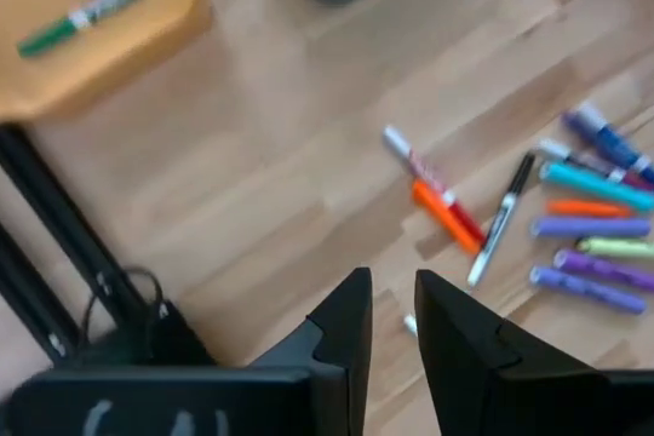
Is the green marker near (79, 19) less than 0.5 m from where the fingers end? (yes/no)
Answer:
Yes.
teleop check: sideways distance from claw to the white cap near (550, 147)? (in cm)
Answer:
In the left-right direction, the white cap near (550, 147) is displaced from the claw by 17 cm right.
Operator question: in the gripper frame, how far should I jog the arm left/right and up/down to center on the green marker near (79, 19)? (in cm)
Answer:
The sideways and vertical offset from the gripper's axis to the green marker near (79, 19) is 24 cm left and 10 cm up.
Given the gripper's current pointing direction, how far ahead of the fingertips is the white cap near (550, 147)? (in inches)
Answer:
The along-axis distance from the fingertips to the white cap near (550, 147) works out to 11 in.
